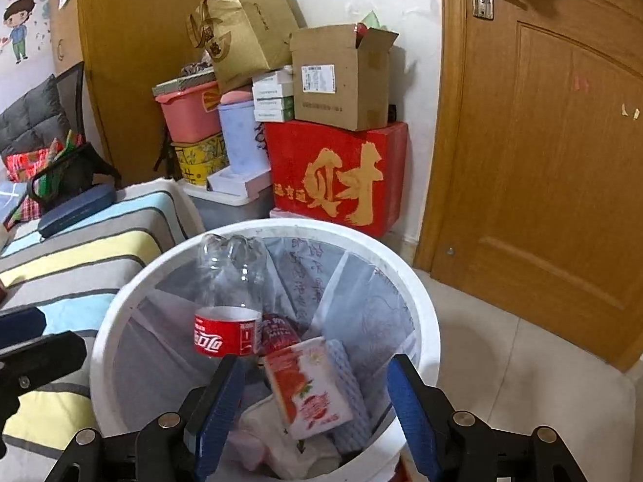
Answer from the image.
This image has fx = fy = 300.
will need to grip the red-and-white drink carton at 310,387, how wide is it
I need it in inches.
Around 2.0 inches, I'd say.
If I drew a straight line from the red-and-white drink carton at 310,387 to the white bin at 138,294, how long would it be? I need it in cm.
That's roughly 15.9 centimetres.
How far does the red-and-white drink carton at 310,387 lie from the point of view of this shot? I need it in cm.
I'd estimate 22.2 centimetres.
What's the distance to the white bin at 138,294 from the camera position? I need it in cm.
Roughly 21.9 centimetres from the viewpoint.
